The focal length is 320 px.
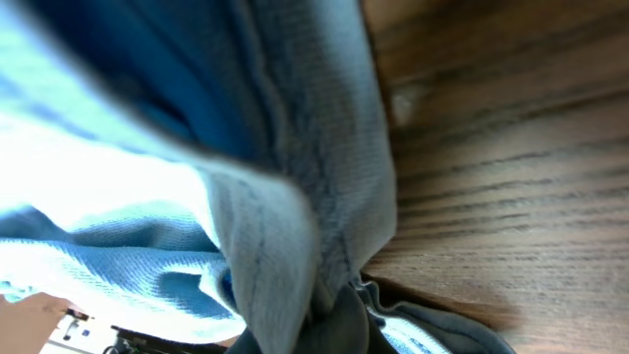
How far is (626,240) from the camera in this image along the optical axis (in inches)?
2.29

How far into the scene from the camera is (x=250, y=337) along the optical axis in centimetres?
5.9

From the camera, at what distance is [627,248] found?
60 mm
